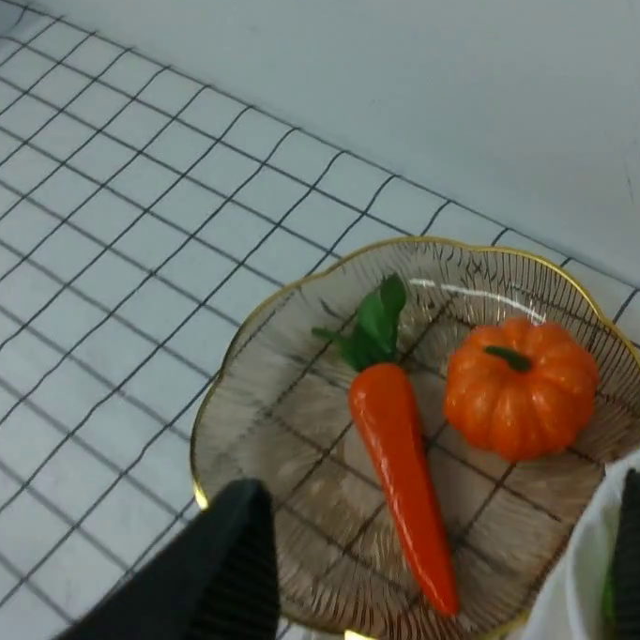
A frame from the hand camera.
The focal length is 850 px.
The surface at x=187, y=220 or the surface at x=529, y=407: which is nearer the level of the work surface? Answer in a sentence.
It's the surface at x=187, y=220.
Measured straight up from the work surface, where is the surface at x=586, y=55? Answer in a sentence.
It's 173 mm up.
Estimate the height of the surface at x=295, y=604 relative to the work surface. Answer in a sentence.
It's 32 mm up.
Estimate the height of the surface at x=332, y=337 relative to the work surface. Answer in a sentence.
It's 18 mm up.
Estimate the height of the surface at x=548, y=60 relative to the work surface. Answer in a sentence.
Its height is 162 mm.
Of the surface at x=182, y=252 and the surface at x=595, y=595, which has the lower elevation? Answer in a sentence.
The surface at x=182, y=252 is lower.
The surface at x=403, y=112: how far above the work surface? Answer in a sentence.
It's 72 mm up.
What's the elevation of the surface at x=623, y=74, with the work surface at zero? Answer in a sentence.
Its height is 170 mm.
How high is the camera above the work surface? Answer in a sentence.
It's 456 mm up.
